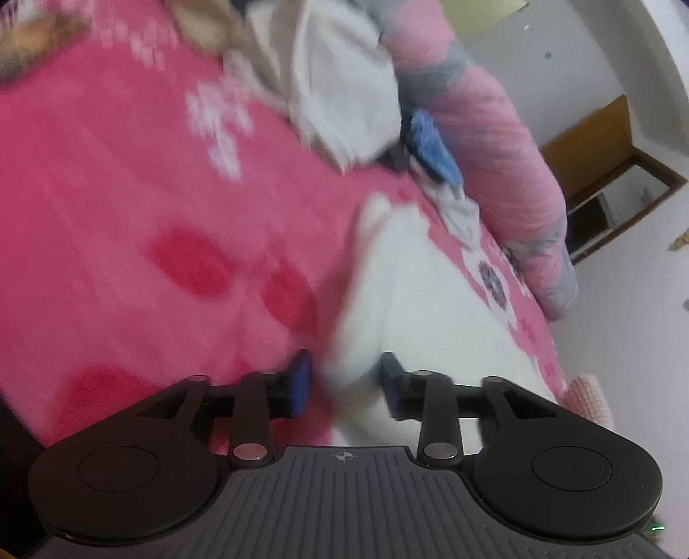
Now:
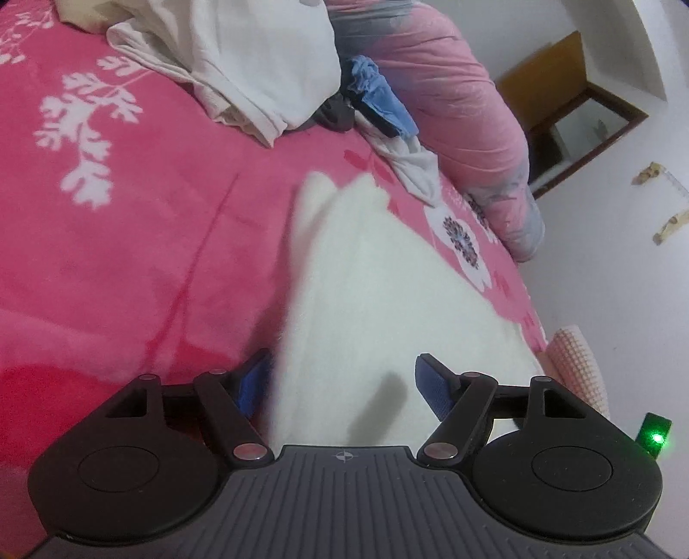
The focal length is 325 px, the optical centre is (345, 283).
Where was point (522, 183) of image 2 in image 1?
[559, 241]
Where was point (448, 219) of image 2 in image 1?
[483, 263]
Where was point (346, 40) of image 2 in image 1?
[408, 95]
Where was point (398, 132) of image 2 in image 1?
[445, 179]
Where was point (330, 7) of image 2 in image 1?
[397, 64]
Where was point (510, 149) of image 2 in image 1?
[547, 206]
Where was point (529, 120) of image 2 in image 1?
[575, 185]
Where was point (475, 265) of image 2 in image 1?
[502, 307]
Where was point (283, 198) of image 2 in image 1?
[348, 207]
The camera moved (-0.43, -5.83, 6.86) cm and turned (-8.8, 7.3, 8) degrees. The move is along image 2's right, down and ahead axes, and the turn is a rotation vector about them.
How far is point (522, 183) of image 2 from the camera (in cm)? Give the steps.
Match in image 1: (559, 241)
Lens distortion: too large to triangulate
Depth by eye ≈ 94.7 cm
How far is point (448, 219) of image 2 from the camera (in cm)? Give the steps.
Match in image 1: (483, 263)
Lens distortion: too large to triangulate
Depth by eye ≈ 61.0 cm
